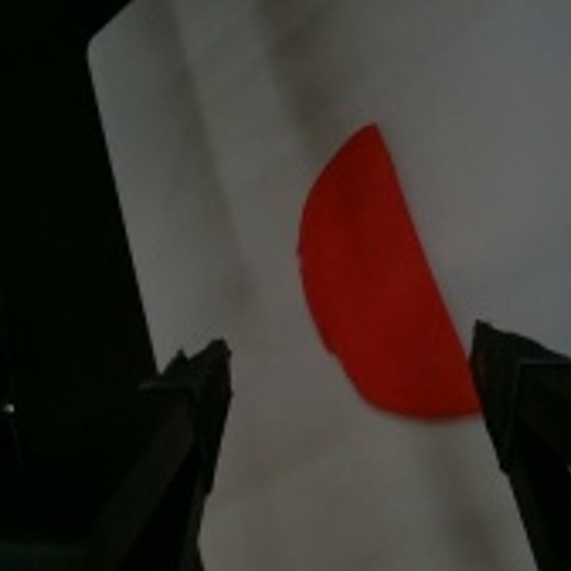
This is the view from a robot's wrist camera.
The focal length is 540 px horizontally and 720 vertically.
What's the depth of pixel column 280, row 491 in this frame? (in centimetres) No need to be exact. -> 24
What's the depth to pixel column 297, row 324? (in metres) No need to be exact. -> 0.25
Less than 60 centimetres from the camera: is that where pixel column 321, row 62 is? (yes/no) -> Yes.
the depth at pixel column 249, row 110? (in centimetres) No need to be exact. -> 28
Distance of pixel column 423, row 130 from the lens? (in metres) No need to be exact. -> 0.24
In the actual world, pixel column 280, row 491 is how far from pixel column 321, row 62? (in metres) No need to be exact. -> 0.16
